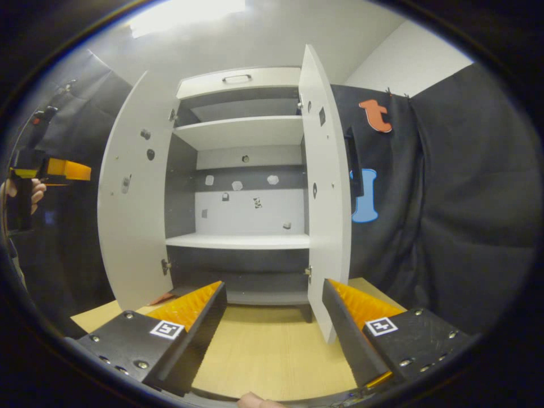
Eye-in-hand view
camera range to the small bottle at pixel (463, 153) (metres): No small bottle visible.
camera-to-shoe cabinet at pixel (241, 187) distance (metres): 0.766
